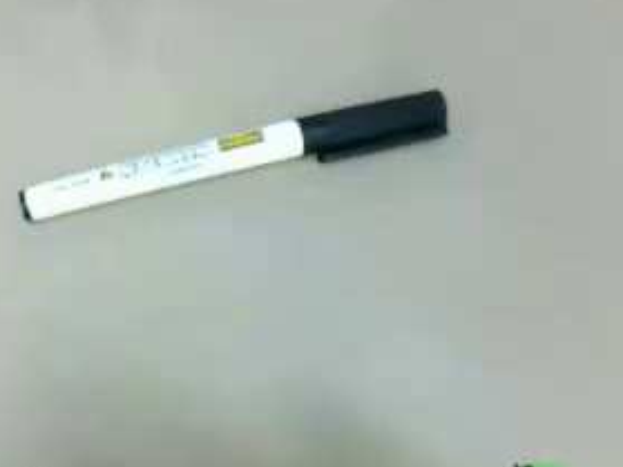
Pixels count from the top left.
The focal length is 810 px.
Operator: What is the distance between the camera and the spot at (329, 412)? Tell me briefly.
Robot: About 9.7 inches from the camera.
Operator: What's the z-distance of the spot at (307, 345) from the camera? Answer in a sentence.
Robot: I'd estimate 9.8 inches.
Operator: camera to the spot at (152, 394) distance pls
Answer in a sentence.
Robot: That's 9.3 inches.
